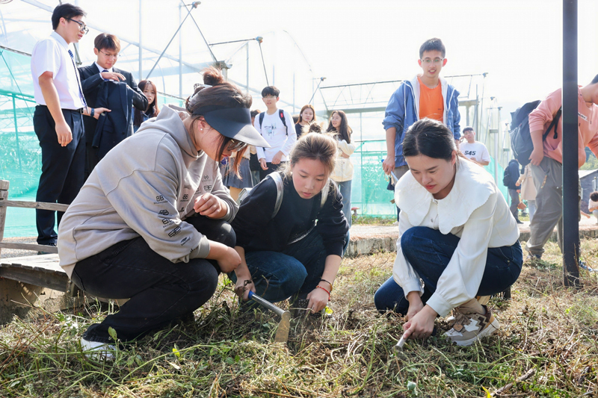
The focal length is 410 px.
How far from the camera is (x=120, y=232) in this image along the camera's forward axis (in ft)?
5.42

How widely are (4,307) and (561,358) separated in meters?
3.26

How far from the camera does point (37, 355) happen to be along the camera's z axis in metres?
1.62

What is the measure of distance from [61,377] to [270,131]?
3.91 m

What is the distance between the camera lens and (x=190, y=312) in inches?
78.6

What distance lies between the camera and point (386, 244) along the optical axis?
5.13 metres

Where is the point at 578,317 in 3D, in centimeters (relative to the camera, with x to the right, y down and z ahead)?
(140, 59, 204)

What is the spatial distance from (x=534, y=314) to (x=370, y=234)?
3549mm

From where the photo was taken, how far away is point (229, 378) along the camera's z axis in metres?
1.46

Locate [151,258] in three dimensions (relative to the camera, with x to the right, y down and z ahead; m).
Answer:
(-0.60, 0.24, 1.67)

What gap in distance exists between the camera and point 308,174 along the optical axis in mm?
2029

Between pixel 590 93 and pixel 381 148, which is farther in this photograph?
pixel 381 148

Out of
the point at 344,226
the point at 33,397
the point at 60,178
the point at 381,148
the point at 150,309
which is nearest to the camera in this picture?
the point at 33,397

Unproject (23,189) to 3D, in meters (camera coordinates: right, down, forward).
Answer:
(-3.39, -0.12, 5.03)

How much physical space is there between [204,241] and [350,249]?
10.5 feet

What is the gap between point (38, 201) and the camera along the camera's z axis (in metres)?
2.87

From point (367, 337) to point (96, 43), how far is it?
3155mm

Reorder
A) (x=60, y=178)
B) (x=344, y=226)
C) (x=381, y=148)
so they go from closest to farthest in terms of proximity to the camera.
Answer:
(x=344, y=226)
(x=60, y=178)
(x=381, y=148)

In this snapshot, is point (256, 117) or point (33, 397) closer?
point (33, 397)

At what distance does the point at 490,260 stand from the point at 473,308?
261 millimetres

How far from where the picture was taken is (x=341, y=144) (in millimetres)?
5113

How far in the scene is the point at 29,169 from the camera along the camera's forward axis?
512 cm
